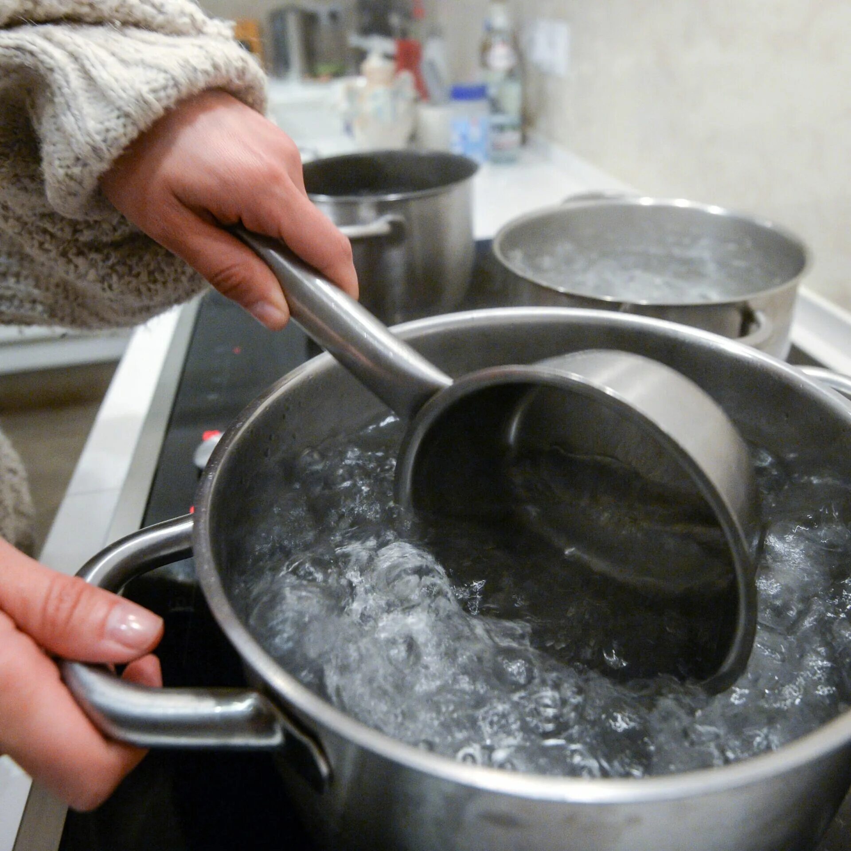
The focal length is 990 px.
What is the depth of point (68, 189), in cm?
47.6
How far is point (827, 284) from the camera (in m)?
0.725
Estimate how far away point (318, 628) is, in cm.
46.1
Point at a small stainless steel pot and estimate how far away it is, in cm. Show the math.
Location: (659, 236)
Endpoints: (499, 234), (798, 285)
Apparent size = √((798 - 499)² + (285 - 234)²) = 303 px
Real size ≈ 21.5 cm
Depth = focal length × real size / apparent size = 990 × 21.5 / 303 = 70.2 cm
